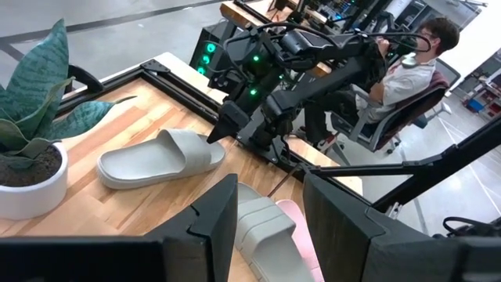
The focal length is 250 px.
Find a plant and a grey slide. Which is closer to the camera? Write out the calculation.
Plant: pixel (32, 95), depth ≈ 30.6 cm
Grey slide: pixel (176, 156), depth ≈ 51.5 cm
Comparison: 30.6 < 51.5
Answer: plant
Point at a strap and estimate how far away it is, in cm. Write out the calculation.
Pixel: (193, 148)
Edges: (175, 129), (202, 170)
Apparent span = √((202 − 175)² + (170 − 129)²) = 49 px
True span ≈ 10.2 cm
Depth = focal length × true span / apparent span = 250 × 10.2 / 49 = 52.0 cm
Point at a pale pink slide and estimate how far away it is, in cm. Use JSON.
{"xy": [301, 238], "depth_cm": 52.6}
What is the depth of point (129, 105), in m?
0.592
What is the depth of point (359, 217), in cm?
6.8
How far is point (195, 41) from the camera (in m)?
3.019
